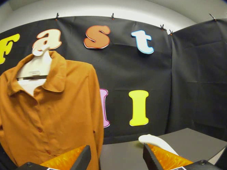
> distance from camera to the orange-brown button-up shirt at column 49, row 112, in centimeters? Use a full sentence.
The camera sees the orange-brown button-up shirt at column 49, row 112 at a depth of 28.4 cm.
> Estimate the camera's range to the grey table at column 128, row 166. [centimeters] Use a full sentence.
The grey table at column 128, row 166 lies at roughly 25.9 cm from the camera.
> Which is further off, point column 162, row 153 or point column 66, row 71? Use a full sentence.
Checking point column 162, row 153 against point column 66, row 71, the farther from the camera turns out to be point column 66, row 71.
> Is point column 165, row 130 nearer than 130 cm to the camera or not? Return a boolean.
True
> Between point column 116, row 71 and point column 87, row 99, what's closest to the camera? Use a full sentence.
Of point column 116, row 71 and point column 87, row 99, the shallower in depth is point column 87, row 99.
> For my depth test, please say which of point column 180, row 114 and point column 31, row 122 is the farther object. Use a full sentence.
Comparing how far point column 180, row 114 and point column 31, row 122 are from the camera, the farther is point column 180, row 114.
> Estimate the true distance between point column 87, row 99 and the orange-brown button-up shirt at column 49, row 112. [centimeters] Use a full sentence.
From point column 87, row 99 to the orange-brown button-up shirt at column 49, row 112 it is 12.6 cm.
